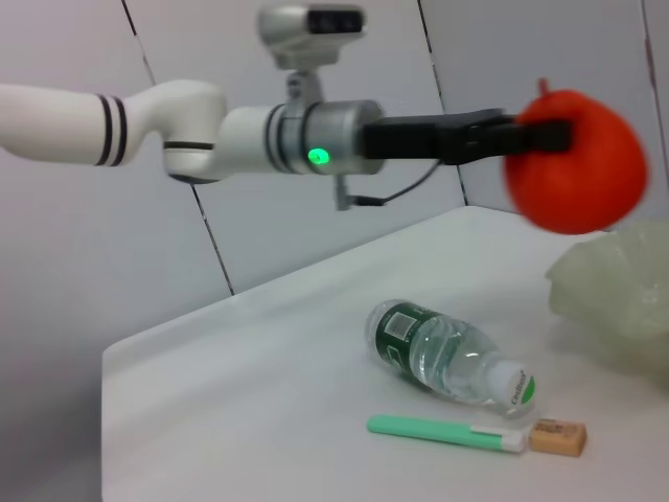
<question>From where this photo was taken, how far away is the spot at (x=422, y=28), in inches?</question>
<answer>Depth: 37.1 in.</answer>
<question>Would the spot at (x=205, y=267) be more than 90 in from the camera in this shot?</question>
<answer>no</answer>
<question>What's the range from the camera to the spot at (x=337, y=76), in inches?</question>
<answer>Close to 36.3 in.</answer>
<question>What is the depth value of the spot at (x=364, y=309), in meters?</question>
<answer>I'd estimate 0.742 m.</answer>
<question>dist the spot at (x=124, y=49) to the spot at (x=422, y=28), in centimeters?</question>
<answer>Close to 42.3 cm.</answer>
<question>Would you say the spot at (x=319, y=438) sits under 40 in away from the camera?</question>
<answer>yes</answer>
